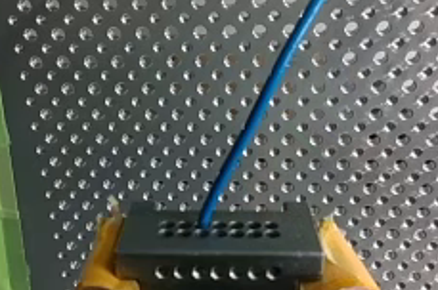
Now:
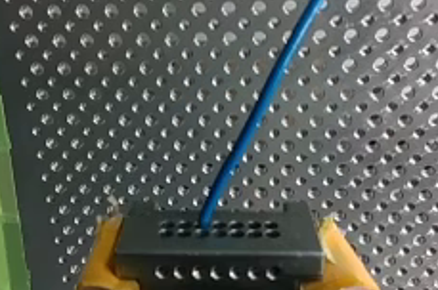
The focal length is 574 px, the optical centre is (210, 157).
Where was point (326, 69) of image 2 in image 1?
[326, 62]
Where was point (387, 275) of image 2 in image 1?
[387, 270]
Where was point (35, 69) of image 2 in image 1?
[34, 63]
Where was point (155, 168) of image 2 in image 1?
[155, 164]
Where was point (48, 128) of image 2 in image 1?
[47, 123]
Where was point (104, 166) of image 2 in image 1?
[103, 162]
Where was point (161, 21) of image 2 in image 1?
[160, 15]
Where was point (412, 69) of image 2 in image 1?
[413, 62]
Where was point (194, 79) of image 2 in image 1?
[193, 72]
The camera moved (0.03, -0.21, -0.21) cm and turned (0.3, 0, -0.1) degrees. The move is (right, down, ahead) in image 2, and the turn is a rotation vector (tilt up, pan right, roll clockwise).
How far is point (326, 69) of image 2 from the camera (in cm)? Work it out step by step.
In image 1: (326, 62)
Lens distortion: small
Corrected for the turn = (326, 62) rotated by (-0.3, 0, 0.1) degrees = (326, 65)
Shift in y = 65 - 69 = -4 px, too small to triangulate
Depth ~ 39.2 cm
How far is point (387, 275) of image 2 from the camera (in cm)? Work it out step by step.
In image 1: (387, 270)
Lens distortion: small
Corrected for the turn = (387, 270) rotated by (-0.3, 0, 0.1) degrees = (387, 273)
Shift in y = 273 - 275 = -2 px, too small to triangulate
Depth ~ 46.4 cm
